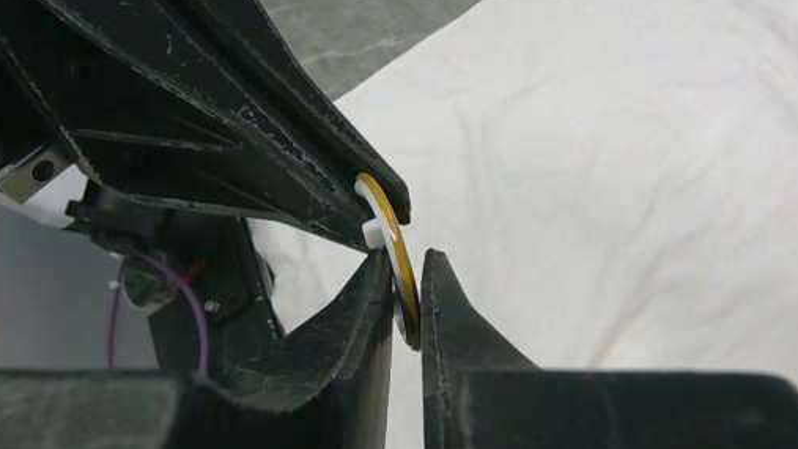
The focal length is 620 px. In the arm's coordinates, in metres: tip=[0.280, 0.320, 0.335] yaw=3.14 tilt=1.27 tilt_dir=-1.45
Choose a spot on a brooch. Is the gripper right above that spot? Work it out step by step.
Brooch: at (387, 232)
Spot straight below the gripper: (601, 374)
Offset right in the image: about -0.001 m
Offset up in the image: about 0.006 m
Image right, in the arm's axes = (cos(yaw), sin(yaw)) = (cos(3.14), sin(3.14)) = (-1.000, 0.002)
Image up, in the arm's axes = (-sin(yaw), cos(yaw)) = (-0.002, -1.000)
Move = offset right * image right + offset up * image up = -0.001 * (-1.000, 0.002) + 0.006 * (-0.002, -1.000) = (0.001, -0.006) m
Target = tip + move = (0.280, 0.320) + (0.001, -0.006) = (0.281, 0.314) m
Length of the move = sqrt(0.001^2 + (-0.006)^2) = 0.006 m
Lined up (within 0.02 m)? 0.006 < 0.02, so yes
